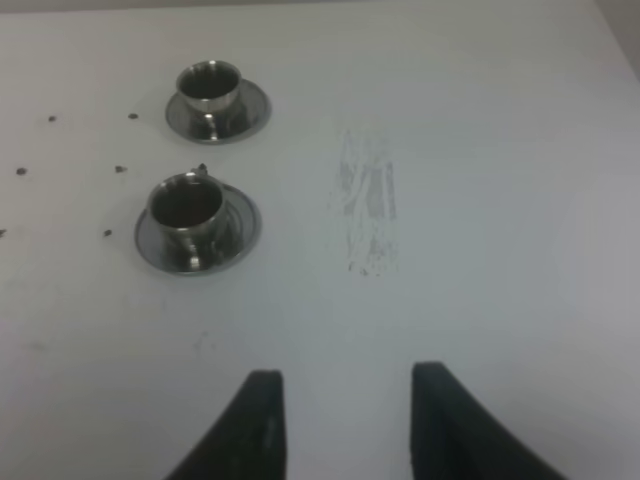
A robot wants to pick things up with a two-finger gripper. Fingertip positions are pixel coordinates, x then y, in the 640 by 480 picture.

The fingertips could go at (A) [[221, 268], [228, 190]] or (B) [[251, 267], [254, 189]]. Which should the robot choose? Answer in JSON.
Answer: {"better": "A", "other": "slips"}

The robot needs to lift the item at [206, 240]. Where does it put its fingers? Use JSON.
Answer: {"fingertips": [[133, 226], [246, 203]]}

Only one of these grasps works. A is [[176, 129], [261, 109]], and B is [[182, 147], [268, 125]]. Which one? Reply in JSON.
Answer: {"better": "A", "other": "slips"}

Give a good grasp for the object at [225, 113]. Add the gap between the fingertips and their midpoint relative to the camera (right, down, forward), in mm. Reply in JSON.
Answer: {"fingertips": [[166, 118], [262, 111]], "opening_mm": 87, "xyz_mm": [-94, -118, 548]}

